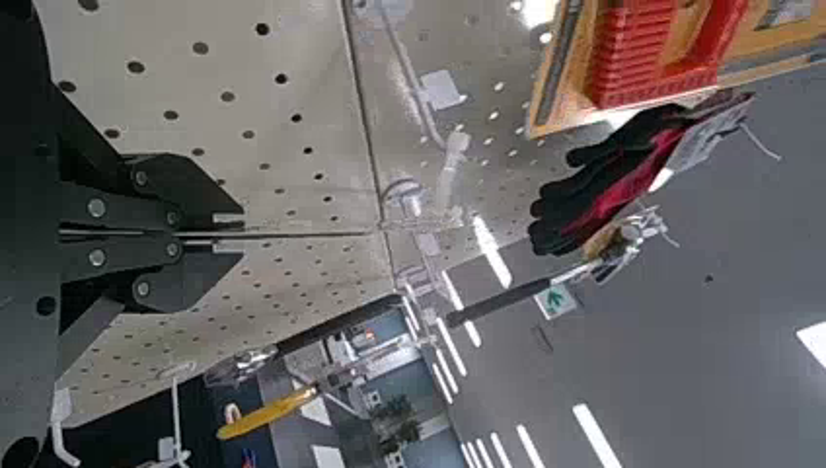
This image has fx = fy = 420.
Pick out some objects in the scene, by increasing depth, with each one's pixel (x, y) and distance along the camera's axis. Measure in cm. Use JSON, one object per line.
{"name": "black and red glove", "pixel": [622, 168], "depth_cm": 34.1}
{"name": "green exit sign", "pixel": [556, 301], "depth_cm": 285.3}

